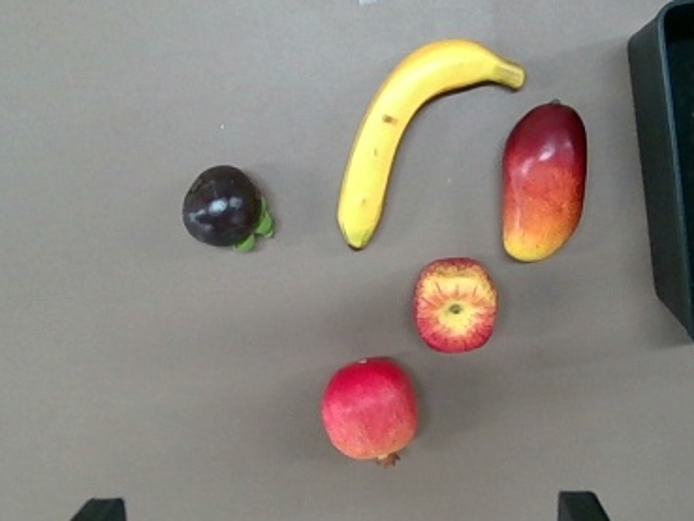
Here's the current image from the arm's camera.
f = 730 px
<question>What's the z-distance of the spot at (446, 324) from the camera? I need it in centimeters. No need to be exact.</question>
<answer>55</answer>
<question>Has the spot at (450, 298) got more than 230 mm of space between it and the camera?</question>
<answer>Yes</answer>
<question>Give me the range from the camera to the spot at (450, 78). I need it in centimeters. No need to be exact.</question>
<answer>54</answer>
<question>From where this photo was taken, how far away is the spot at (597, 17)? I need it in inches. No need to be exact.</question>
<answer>22</answer>
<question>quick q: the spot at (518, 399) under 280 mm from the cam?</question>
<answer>No</answer>
